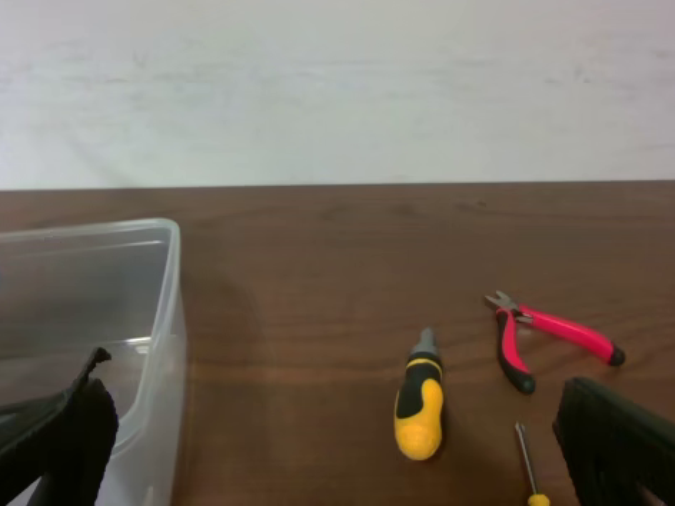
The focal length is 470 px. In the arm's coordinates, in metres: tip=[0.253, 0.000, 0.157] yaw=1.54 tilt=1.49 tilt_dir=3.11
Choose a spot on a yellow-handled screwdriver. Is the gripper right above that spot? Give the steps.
Yellow-handled screwdriver: at (419, 396)
Where the gripper would land: below the image
Offset right in the image ≈ 0.046 m
Offset up in the image ≈ 0.130 m
Image right, in the arm's axes = (cos(yaw), sin(yaw)) = (cos(1.54), sin(1.54)) = (0.031, 1.000)
Image up, in the arm's axes = (-sin(yaw), cos(yaw)) = (-1.000, 0.031)
Move = offset right × image right + offset up × image up = 0.046 × (0.031, 1.000) + 0.130 × (-1.000, 0.031) = (-0.129, 0.050) m
Target = tip + move = (0.253, 0.000) + (-0.129, 0.050) = (0.124, 0.050) m
Distance to move = √((-0.129)² + 0.050²) = 0.138 m
Lined up (within 0.02 m)? 0.138 ≥ 0.02, so no
